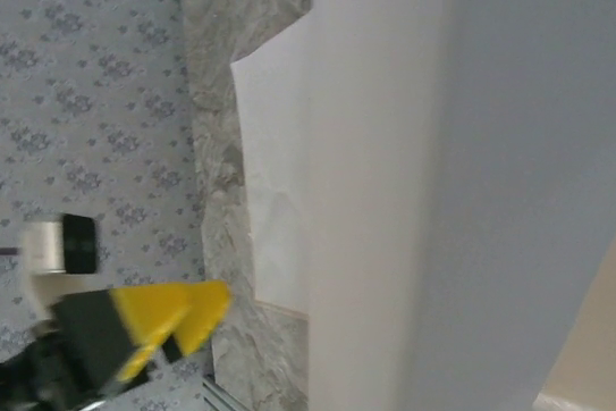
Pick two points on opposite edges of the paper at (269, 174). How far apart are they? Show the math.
Actual size ≈ 30.6 cm
Opposite edges: (268, 303), (271, 38)
Size in the image = √((271 − 268)² + (303 − 38)²) = 265 px
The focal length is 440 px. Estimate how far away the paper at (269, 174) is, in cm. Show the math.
Distance = focal length × actual size ÷ size in the image = 440 × 30.6 ÷ 265 = 50.8 cm
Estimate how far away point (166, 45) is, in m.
0.733
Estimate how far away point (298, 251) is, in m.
0.491
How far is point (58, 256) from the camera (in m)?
0.287
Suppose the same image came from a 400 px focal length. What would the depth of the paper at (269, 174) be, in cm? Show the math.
Distance = focal length × actual size ÷ size in the image = 400 × 30.6 ÷ 265 = 46.2 cm
